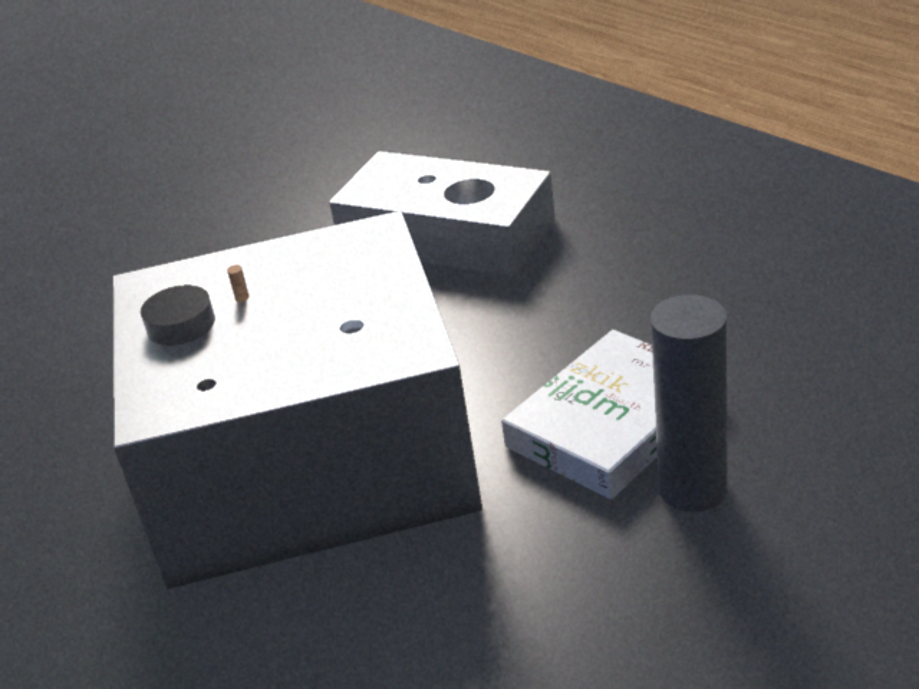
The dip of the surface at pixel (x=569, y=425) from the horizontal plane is 0°.
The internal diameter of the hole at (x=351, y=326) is 9 mm.
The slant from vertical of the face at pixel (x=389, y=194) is 90°.
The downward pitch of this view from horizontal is 36°.
